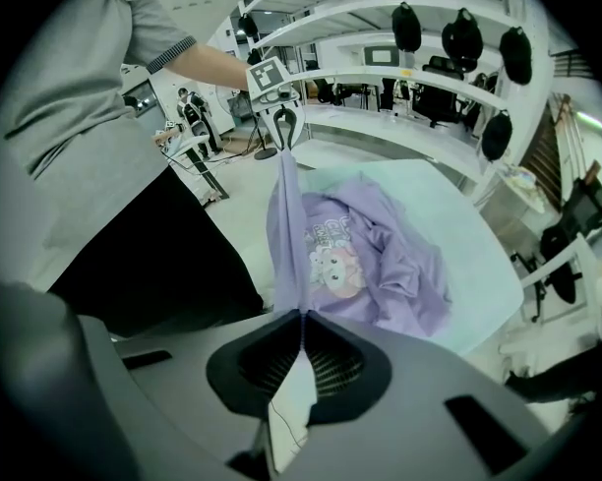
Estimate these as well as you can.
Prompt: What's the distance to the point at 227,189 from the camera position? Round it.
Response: The point at 227,189 sits about 179cm away.

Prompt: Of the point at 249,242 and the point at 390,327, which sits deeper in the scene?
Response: Looks like the point at 249,242.

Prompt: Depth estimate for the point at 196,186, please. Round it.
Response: 202cm from the camera.

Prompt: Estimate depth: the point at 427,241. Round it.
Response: I'd estimate 28cm.

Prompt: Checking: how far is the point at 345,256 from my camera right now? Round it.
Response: Roughly 30cm from the viewpoint.

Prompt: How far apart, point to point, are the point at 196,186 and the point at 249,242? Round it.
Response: 170cm or so.

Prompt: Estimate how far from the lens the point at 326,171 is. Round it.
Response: It's about 49cm away.

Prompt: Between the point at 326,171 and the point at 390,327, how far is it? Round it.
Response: Straight line: 48cm.

